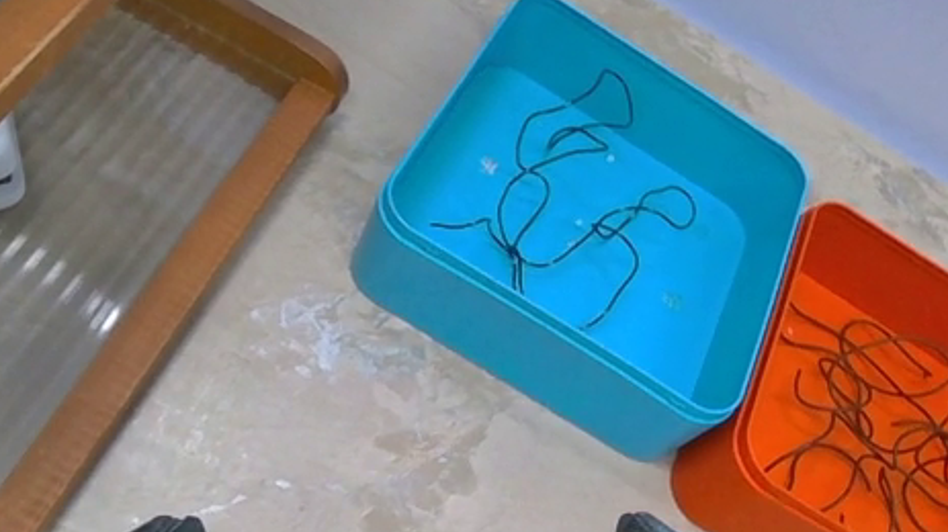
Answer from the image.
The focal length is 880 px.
Can you estimate how wide the blue tray actually is?

201 millimetres

